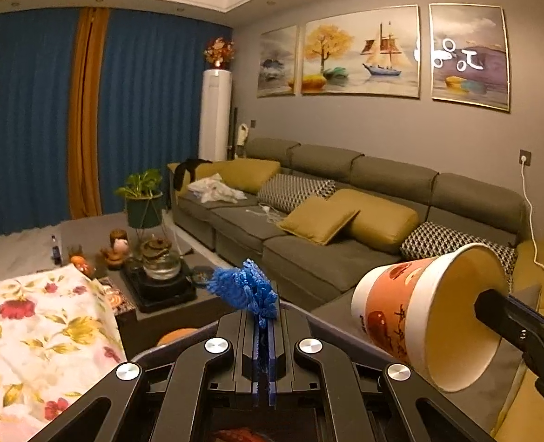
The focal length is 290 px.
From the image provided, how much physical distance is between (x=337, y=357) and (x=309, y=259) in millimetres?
1388

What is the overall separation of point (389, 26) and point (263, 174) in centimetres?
171.6

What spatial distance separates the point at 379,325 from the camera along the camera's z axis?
123 mm

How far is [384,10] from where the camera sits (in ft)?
5.57

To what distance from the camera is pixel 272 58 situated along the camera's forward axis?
2748mm

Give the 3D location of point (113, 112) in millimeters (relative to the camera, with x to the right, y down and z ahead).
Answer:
(-1710, -1179, 2561)

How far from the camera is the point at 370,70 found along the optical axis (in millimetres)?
1952

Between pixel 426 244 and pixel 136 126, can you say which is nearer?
pixel 426 244

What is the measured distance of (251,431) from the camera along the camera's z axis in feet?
1.12

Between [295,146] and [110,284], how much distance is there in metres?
2.03

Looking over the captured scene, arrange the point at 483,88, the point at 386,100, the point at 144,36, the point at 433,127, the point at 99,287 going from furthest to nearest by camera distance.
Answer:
the point at 144,36
the point at 386,100
the point at 433,127
the point at 483,88
the point at 99,287

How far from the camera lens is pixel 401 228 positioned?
1.53 meters

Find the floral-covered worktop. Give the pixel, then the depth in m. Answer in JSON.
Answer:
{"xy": [34, 344], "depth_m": 0.252}

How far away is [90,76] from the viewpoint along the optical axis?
88.88 inches

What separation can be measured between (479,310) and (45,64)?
341.4 cm

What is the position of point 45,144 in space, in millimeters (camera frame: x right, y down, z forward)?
(-2322, -795, 2142)

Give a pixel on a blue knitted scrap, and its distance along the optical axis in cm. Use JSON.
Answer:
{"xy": [246, 286], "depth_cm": 10.8}

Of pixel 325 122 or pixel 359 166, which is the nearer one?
pixel 359 166

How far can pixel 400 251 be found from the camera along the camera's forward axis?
1535mm
